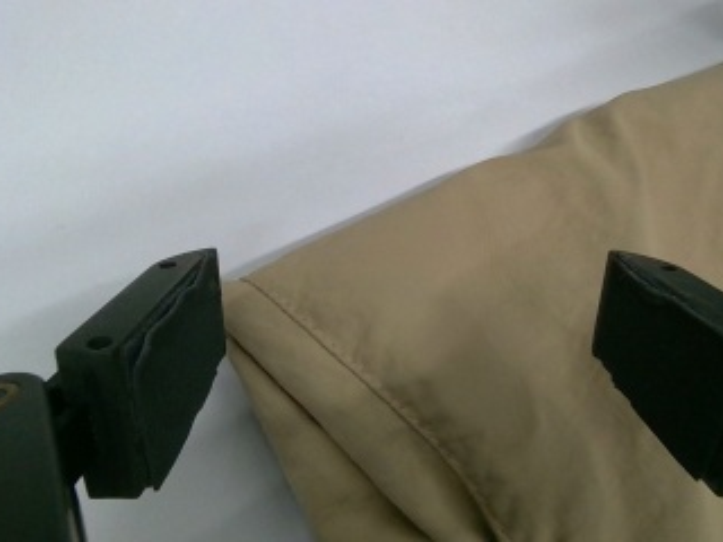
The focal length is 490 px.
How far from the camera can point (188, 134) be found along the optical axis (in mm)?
152

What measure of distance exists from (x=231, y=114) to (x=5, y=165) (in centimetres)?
6.3

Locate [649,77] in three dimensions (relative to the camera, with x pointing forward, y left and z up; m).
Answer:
(0.229, -0.138, 0.093)

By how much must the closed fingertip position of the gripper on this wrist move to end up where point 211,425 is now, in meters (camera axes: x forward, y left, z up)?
(0.012, 0.051, -0.032)

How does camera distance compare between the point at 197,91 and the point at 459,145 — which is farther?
the point at 459,145

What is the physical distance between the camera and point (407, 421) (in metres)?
0.108

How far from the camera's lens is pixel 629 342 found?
8.8 centimetres

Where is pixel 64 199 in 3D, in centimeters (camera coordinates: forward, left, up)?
(13.5, 8.1, 1.9)

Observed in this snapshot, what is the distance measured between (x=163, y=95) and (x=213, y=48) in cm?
2.6

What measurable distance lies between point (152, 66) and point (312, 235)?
2.94 inches

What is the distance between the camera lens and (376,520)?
0.104 m

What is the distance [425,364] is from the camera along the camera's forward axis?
11.6cm

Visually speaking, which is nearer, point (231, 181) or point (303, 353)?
point (303, 353)

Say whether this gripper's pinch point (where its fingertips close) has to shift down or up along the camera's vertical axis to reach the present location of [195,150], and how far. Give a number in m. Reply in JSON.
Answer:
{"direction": "up", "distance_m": 0.044}

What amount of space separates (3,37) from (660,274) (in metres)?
0.184

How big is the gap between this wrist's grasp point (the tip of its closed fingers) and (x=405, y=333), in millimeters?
10

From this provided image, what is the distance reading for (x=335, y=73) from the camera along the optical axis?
17.6 cm

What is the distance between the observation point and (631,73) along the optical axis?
22.7 cm

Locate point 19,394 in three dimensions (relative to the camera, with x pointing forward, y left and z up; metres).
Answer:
(0.064, 0.044, -0.016)

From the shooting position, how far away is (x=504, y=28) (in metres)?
0.211

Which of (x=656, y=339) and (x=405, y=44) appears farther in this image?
(x=405, y=44)

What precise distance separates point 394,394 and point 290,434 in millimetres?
27

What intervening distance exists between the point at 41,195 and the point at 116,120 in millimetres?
31

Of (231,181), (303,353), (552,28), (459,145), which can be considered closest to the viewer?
(303,353)

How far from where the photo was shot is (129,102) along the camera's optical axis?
0.150m

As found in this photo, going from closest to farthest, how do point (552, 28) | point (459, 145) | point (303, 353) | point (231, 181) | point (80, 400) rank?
1. point (80, 400)
2. point (303, 353)
3. point (231, 181)
4. point (459, 145)
5. point (552, 28)

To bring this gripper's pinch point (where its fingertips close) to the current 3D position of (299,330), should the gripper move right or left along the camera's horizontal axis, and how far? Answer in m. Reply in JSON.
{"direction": "left", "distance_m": 0.028}
